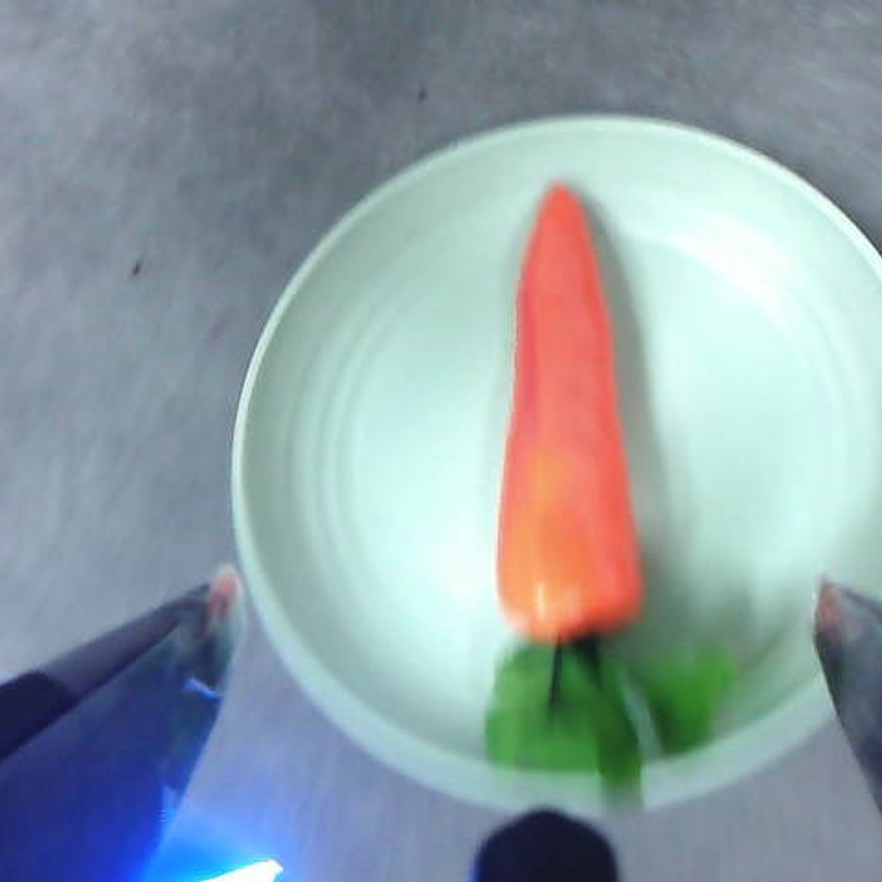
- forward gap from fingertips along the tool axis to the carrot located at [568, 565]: 67 mm
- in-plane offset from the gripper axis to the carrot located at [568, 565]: 9 mm to the right; 32 mm down
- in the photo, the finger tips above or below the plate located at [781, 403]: below
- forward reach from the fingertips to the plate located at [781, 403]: 113 mm
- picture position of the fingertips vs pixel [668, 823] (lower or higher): higher
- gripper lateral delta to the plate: 73 mm to the right
